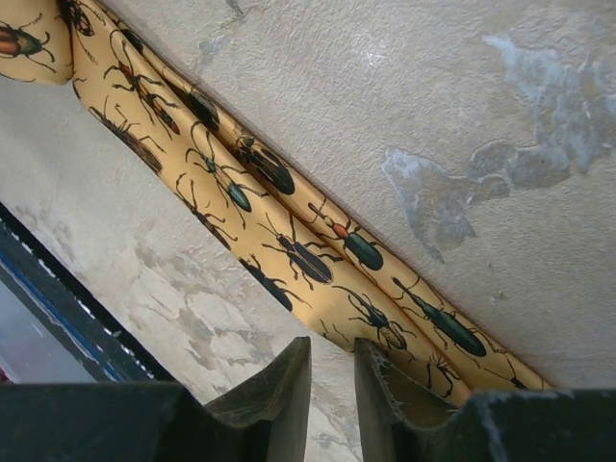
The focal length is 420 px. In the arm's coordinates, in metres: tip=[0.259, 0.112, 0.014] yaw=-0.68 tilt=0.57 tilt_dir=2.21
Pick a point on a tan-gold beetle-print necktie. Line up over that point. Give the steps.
Tan-gold beetle-print necktie: pixel (331, 273)
Spot straight below the gripper: (337, 331)
Error right in the picture ≈ -0.002 m
Error up in the picture ≈ 0.027 m
Picture right, in the arm's axes = (cos(yaw), sin(yaw)) = (cos(-0.68), sin(-0.68)) = (0.778, -0.629)
Picture up, in the arm's axes = (-sin(yaw), cos(yaw)) = (0.629, 0.778)
Move = error right × picture right + error up × picture up = -0.002 × (0.778, -0.629) + 0.027 × (0.629, 0.778) = (0.015, 0.022) m
Goal = tip + move = (0.259, 0.112) + (0.015, 0.022) = (0.274, 0.134) m
Distance to move = √(0.015² + 0.022²) = 0.027 m
Lined up before the move (within 0.02 m)? 0.027 ≥ 0.02, so no
